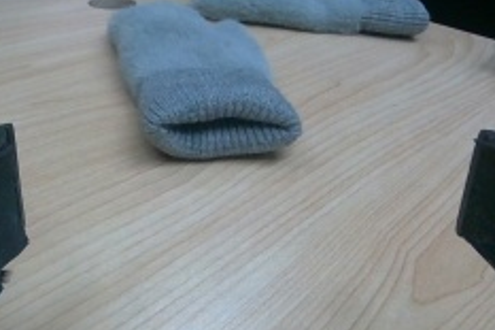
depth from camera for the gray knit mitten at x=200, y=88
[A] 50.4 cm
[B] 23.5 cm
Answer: B
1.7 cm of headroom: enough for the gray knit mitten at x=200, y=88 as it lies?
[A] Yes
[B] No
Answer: B
